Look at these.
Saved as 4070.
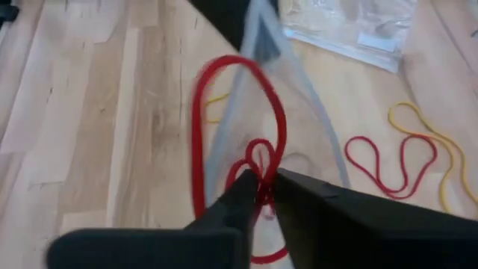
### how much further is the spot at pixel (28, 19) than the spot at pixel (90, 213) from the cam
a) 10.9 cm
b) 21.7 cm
a)

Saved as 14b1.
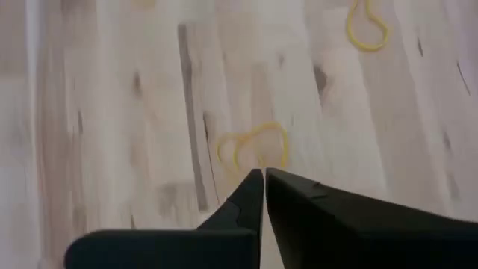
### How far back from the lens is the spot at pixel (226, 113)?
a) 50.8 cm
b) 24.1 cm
b)

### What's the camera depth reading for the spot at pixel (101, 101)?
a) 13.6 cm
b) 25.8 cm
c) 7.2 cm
b)

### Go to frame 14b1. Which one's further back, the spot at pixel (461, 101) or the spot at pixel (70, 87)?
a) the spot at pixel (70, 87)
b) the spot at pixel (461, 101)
a)

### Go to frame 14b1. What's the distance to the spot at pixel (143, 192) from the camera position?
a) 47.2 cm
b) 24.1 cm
b)

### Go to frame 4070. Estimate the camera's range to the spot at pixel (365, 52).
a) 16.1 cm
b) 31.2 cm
b)

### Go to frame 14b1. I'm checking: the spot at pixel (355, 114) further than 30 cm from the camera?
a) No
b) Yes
a)

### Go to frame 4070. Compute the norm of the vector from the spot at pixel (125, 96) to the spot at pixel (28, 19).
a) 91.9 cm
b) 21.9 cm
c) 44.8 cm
b)

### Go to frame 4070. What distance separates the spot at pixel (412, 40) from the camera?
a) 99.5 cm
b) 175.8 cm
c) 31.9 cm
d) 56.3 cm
c)

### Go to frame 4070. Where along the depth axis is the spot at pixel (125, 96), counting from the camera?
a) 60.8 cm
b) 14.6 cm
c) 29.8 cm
c)

